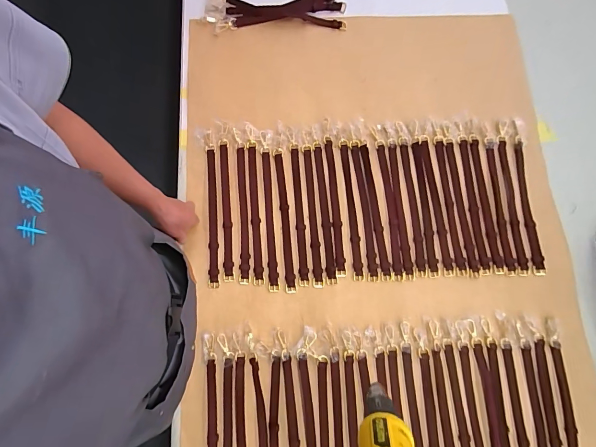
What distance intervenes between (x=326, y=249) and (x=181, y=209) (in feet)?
0.971

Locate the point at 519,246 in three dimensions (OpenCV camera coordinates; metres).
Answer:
(0.445, 0.048, 0.738)

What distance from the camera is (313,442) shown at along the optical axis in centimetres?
58.8

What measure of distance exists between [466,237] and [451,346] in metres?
0.218

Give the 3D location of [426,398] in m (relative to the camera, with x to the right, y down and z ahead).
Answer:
(0.235, 0.324, 0.658)

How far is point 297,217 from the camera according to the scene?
71.5 centimetres

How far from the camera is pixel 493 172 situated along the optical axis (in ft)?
2.541

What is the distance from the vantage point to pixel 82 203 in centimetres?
27.1

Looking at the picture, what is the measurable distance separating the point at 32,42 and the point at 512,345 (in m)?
0.854

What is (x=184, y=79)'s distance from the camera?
764 mm

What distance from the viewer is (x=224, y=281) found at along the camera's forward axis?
66.3cm

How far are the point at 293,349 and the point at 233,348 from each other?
111 mm

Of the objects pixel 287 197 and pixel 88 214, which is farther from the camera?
pixel 287 197

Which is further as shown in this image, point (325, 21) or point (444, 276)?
point (325, 21)

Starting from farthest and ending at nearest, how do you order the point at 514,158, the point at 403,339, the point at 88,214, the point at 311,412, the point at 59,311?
the point at 514,158 → the point at 403,339 → the point at 311,412 → the point at 88,214 → the point at 59,311

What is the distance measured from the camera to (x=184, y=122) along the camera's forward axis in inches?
29.22

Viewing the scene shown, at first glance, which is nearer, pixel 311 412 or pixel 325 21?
pixel 311 412

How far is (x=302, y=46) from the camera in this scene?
0.796m

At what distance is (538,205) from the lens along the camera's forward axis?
76.5cm

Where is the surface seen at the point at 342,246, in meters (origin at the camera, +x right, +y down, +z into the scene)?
(0.087, 0.047, 0.708)

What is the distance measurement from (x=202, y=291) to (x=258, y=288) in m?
0.110

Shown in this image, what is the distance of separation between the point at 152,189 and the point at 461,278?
612 mm

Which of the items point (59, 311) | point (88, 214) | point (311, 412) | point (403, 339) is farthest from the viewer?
point (403, 339)
